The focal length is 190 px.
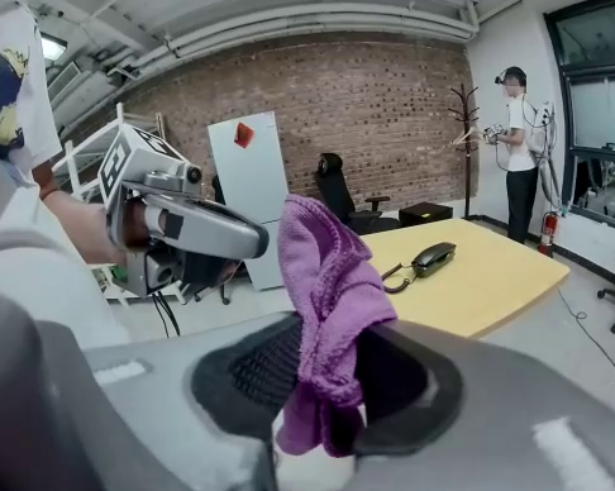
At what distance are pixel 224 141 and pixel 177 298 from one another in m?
1.800

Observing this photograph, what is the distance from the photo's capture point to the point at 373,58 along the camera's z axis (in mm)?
1441

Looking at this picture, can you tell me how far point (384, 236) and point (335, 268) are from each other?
78.5 cm

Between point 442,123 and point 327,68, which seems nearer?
point 327,68

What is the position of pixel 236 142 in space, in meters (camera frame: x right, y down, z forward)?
(-0.559, -0.765, 1.285)

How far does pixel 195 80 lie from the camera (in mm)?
1526

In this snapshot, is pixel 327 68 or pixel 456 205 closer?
pixel 327 68

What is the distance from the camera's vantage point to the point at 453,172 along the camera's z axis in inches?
77.40

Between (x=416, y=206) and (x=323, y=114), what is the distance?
141.0 cm

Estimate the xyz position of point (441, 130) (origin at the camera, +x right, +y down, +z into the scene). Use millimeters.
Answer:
(1637, -1397, 1752)

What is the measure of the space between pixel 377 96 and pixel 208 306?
2847mm

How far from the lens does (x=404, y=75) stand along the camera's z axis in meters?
1.498

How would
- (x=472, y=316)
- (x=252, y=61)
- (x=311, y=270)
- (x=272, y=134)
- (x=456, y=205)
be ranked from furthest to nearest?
1. (x=456, y=205)
2. (x=252, y=61)
3. (x=272, y=134)
4. (x=472, y=316)
5. (x=311, y=270)

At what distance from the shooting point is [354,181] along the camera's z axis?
2.040 m

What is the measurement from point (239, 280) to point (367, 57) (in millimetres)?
2888

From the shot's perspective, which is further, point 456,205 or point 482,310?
point 456,205

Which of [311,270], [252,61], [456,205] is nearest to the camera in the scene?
[311,270]

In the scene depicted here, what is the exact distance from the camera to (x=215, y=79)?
153.7 centimetres

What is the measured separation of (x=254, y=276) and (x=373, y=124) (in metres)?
2.024

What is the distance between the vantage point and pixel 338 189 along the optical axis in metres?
1.639

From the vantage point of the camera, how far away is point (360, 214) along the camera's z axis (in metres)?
1.298

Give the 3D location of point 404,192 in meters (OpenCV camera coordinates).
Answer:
(1.188, -0.634, 2.090)

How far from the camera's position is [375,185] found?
205.6cm
